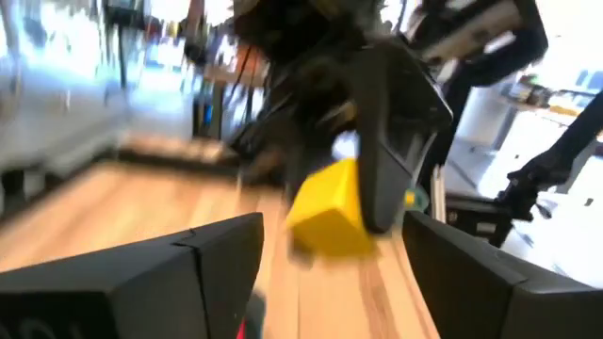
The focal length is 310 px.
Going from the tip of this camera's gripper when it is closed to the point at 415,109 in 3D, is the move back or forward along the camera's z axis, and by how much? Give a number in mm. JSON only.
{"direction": "forward", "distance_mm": 39}

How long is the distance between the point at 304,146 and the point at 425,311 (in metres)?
0.386

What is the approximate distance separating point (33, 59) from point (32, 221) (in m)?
4.959

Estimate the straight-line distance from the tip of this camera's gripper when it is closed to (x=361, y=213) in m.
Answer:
0.014

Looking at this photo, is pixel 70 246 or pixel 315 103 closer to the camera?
pixel 315 103

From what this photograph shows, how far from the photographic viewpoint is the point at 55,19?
383.6 cm

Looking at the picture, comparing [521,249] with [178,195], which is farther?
[521,249]

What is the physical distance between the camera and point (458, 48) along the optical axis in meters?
0.147

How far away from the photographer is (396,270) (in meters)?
0.513

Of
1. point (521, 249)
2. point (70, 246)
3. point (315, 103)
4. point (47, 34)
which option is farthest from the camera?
point (47, 34)

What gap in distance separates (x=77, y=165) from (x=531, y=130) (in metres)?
4.220

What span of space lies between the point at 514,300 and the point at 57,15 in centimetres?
531.2

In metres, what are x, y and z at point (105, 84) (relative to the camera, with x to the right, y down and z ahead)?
(-2.751, -1.224, 4.189)

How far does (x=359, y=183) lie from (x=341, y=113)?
0.068m

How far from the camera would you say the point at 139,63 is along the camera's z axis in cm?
412.7

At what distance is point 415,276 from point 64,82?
5.320 m

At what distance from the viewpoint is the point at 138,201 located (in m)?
0.576

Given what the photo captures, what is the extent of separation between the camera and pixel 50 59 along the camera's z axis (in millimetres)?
4025

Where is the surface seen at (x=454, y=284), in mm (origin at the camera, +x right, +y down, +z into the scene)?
(37, 28, 75)

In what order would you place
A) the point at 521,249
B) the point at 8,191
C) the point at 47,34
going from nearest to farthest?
the point at 8,191, the point at 521,249, the point at 47,34

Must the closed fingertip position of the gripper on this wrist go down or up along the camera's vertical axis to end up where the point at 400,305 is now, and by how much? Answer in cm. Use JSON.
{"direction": "down", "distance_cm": 17.6}

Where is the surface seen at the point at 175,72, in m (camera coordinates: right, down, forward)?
(-1.803, -1.395, 4.250)

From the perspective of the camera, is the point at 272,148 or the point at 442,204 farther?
the point at 442,204

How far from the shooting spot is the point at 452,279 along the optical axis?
0.075 m

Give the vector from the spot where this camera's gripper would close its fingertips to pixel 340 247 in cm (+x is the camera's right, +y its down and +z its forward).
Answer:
(0.4, 0.9, 0.7)

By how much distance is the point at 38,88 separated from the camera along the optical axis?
3.772 metres

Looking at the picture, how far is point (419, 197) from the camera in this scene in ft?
2.114
